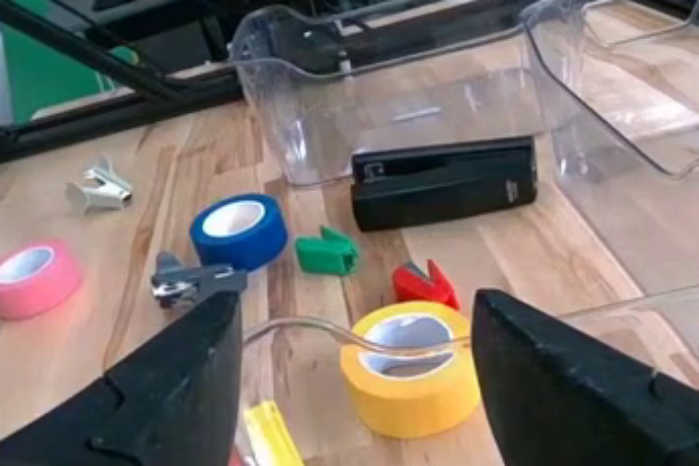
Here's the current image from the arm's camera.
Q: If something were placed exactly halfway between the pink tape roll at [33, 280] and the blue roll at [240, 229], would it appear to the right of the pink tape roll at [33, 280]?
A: yes
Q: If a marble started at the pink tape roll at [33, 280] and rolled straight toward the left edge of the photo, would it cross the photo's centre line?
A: no
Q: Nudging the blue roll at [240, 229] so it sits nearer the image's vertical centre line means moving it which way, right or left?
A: right
